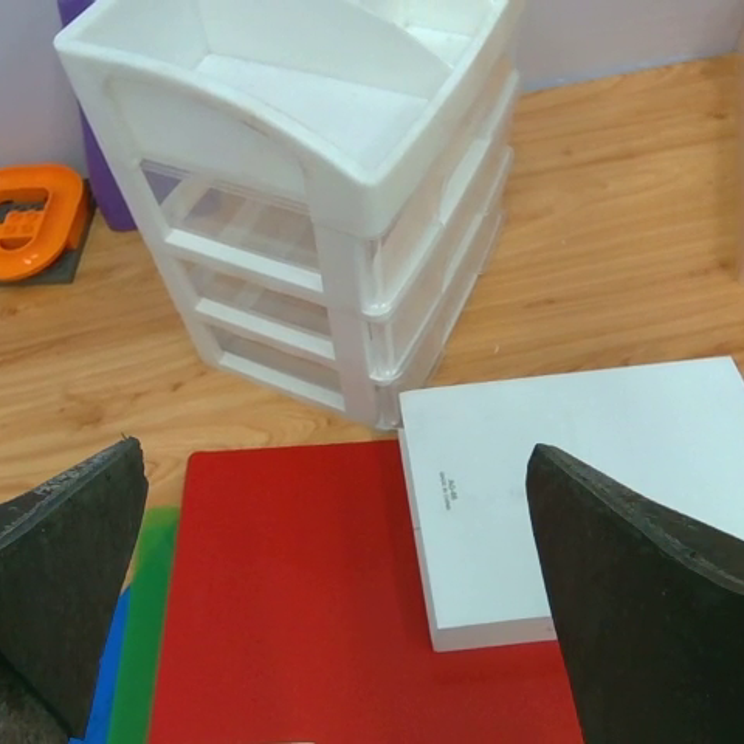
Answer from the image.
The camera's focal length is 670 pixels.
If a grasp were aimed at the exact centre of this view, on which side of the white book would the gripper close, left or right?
Left.
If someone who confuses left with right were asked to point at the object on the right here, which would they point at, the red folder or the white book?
The red folder.
